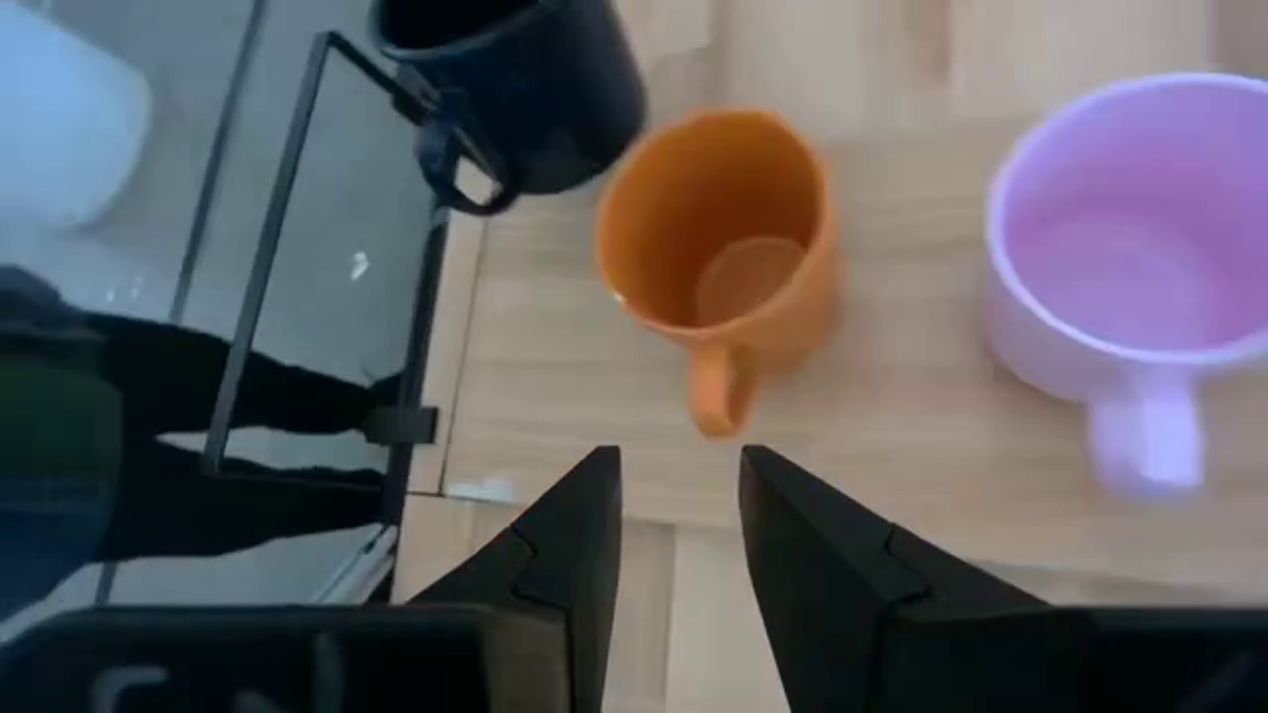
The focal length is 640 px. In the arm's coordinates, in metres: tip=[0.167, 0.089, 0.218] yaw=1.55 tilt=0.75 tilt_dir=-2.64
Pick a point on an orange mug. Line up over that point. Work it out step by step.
Orange mug: pixel (724, 236)
Spot straight below the gripper: (840, 514)
Offset right in the picture ~ -0.039 m
Offset up in the picture ~ 0.128 m
Picture right, in the arm's axes = (cos(yaw), sin(yaw)) = (cos(1.55), sin(1.55)) = (0.021, 1.000)
Picture up, in the arm's axes = (-sin(yaw), cos(yaw)) = (-1.000, 0.021)
Move = offset right * picture right + offset up * picture up = -0.039 * (0.021, 1.000) + 0.128 * (-1.000, 0.021) = (-0.129, -0.036) m
Goal = tip + move = (0.167, 0.089) + (-0.129, -0.036) = (0.038, 0.053) m
Length of the move = sqrt((-0.129)**2 + (-0.036)**2) = 0.134 m
Lined up to begin with (within 0.02 m)? 0.134 >= 0.02, so no
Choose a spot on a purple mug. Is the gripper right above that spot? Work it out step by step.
Purple mug: pixel (1130, 236)
Spot straight below the gripper: (840, 514)
Offset right in the picture ~ 0.118 m
Offset up in the picture ~ 0.100 m
Picture right, in the arm's axes = (cos(yaw), sin(yaw)) = (cos(1.55), sin(1.55)) = (0.021, 1.000)
Picture up, in the arm's axes = (-sin(yaw), cos(yaw)) = (-1.000, 0.021)
Move = offset right * picture right + offset up * picture up = 0.118 * (0.021, 1.000) + 0.100 * (-1.000, 0.021) = (-0.098, 0.120) m
Goal = tip + move = (0.167, 0.089) + (-0.098, 0.120) = (0.069, 0.209) m
Length of the move = sqrt((-0.098)**2 + 0.120**2) = 0.155 m
Lined up (within 0.02 m)? 0.155 >= 0.02, so no
